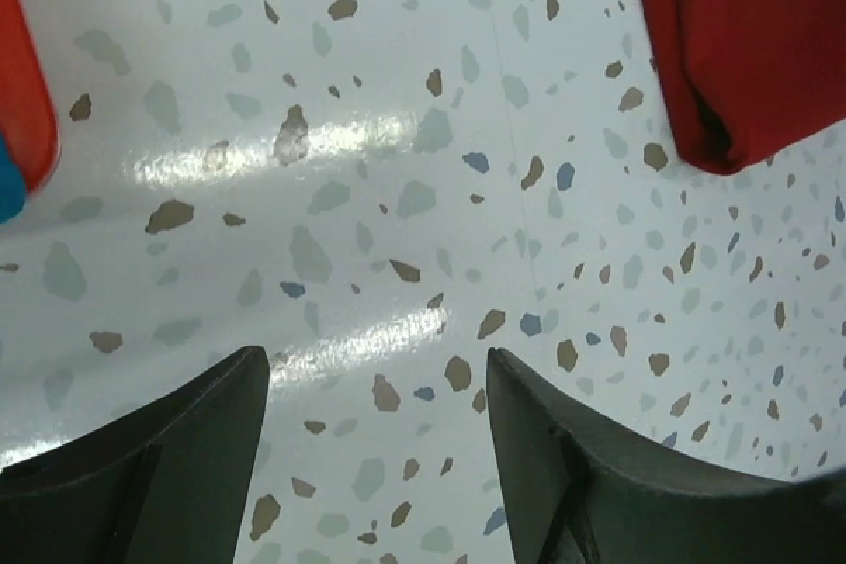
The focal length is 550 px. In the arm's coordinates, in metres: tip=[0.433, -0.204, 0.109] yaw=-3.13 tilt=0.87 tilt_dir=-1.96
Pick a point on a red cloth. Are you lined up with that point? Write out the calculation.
Red cloth: at (744, 2)
Where the gripper would land, going straight down: (289, 311)
Gap right in the picture ≈ 0.272 m
Gap up in the picture ≈ 0.175 m
Picture right, in the arm's axes = (cos(yaw), sin(yaw)) = (cos(-3.13), sin(-3.13)) = (-1.000, -0.012)
Picture up, in the arm's axes = (-sin(yaw), cos(yaw)) = (0.012, -1.000)
Move = gap right × picture right + gap up × picture up = 0.272 × (-1.000, -0.012) + 0.175 × (0.012, -1.000) = (-0.270, -0.178) m
Goal = tip + move = (0.433, -0.204) + (-0.270, -0.178) = (0.163, -0.382) m
Length of the move = √((-0.270)² + (-0.178)²) = 0.323 m
Lined up (within 0.02 m)? 0.323 ≥ 0.02, so no
